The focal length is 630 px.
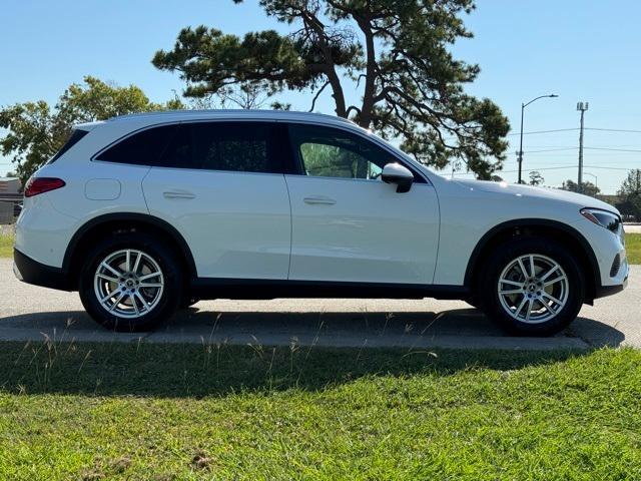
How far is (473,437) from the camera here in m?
3.05

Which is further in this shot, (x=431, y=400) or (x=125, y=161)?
(x=125, y=161)

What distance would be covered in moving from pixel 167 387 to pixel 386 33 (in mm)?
24719

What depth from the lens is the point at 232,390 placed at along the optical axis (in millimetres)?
3703

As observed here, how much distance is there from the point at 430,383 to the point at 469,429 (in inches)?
26.9

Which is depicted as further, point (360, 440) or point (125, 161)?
point (125, 161)

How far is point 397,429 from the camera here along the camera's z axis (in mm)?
3146

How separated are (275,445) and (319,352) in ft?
5.32

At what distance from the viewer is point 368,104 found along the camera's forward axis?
87.7ft

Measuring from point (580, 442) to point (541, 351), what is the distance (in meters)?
1.66

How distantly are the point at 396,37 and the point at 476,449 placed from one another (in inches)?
975

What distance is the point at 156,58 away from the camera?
24.2 m

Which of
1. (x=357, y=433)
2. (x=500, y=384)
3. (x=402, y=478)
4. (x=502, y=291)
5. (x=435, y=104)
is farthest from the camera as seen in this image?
(x=435, y=104)

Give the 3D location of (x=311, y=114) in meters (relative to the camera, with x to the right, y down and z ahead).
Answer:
(-0.08, -1.14, 5.73)

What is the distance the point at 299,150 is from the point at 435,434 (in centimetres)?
312

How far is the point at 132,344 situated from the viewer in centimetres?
484

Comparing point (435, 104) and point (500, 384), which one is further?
point (435, 104)

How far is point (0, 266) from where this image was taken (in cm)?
1093

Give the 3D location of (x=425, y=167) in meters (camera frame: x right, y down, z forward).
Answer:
(0.92, -0.64, 5.56)

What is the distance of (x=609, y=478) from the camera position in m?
2.66

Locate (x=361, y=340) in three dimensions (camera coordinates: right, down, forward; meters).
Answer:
(0.34, 0.83, 5.27)

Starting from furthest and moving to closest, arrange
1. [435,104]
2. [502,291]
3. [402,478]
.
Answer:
[435,104] > [502,291] > [402,478]

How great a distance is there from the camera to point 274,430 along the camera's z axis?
3.17 m
